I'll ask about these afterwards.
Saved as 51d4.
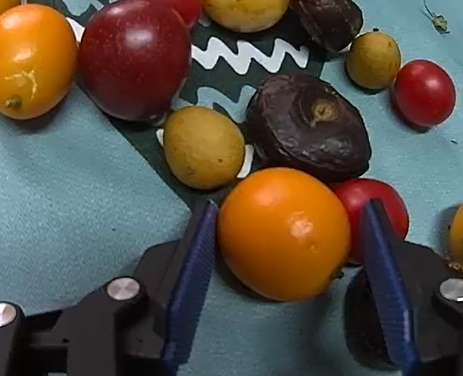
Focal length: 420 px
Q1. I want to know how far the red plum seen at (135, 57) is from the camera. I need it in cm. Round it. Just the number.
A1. 12

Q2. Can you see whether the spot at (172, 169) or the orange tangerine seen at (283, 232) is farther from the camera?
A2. spot at (172, 169)

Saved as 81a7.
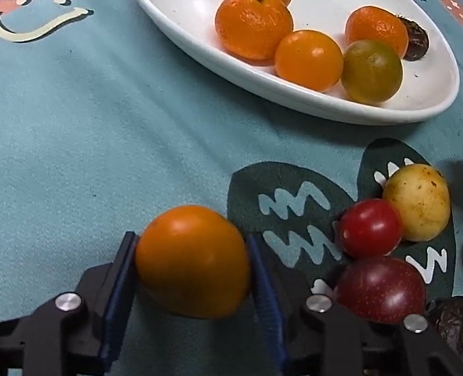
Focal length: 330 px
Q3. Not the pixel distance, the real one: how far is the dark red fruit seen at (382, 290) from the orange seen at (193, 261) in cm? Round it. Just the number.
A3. 7

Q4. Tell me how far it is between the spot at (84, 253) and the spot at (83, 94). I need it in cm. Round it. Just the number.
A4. 8

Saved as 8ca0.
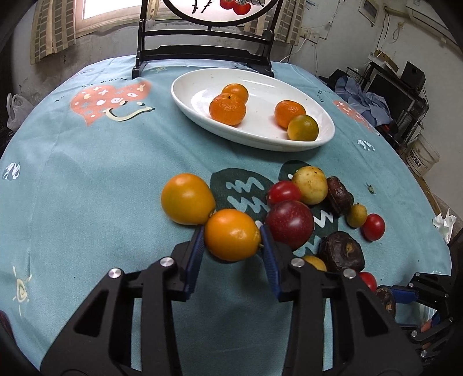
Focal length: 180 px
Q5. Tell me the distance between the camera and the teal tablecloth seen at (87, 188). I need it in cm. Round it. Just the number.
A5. 13

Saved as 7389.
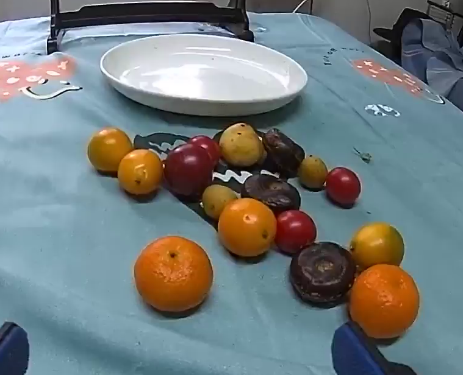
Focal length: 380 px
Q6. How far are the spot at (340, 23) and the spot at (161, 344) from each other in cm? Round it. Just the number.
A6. 151

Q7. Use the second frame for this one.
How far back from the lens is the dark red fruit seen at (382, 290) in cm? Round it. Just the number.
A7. 11

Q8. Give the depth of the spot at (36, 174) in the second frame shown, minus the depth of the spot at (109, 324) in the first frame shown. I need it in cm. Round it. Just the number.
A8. 5

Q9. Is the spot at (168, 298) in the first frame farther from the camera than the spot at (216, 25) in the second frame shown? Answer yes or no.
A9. No.

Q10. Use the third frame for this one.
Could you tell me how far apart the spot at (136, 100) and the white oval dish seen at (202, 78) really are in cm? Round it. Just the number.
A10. 13

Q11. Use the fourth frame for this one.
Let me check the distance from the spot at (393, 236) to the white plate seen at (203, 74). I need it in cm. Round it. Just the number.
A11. 34

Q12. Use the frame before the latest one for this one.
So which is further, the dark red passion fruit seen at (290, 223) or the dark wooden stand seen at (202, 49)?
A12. dark wooden stand

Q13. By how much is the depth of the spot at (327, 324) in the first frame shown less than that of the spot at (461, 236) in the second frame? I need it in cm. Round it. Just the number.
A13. 4

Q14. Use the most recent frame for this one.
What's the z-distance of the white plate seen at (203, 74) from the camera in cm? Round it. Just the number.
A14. 49

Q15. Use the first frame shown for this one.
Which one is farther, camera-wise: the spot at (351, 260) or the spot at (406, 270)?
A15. spot at (351, 260)

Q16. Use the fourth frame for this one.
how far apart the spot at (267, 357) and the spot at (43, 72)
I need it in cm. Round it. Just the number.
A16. 46

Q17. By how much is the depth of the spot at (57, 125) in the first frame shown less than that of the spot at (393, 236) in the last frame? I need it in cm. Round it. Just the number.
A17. 10

